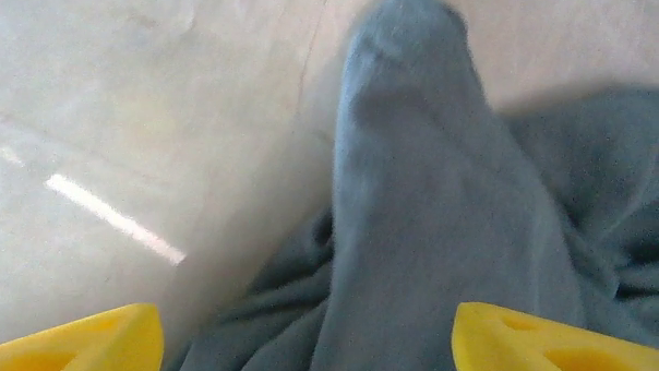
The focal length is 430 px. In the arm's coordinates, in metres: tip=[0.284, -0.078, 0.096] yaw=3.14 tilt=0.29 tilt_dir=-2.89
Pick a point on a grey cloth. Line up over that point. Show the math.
Grey cloth: at (526, 212)
Where the gripper would land: (249, 187)
Error right in the image ≈ 0.092 m
Error up in the image ≈ -0.006 m
Image right, in the arm's axes = (cos(yaw), sin(yaw)) = (cos(3.14), sin(3.14)) = (-1.000, 0.002)
Image up, in the arm's axes = (-sin(yaw), cos(yaw)) = (-0.002, -1.000)
Move = error right · image right + error up · image up = 0.092 · (-1.000, 0.002) + (-0.006) · (-0.002, -1.000) = (-0.092, 0.006) m
Target = tip + move = (0.284, -0.078) + (-0.092, 0.006) = (0.192, -0.072) m
Length of the move = √((-0.092)² + 0.006²) = 0.092 m
Already lined up (within 0.02 m)? 0.092 ≥ 0.02, so no
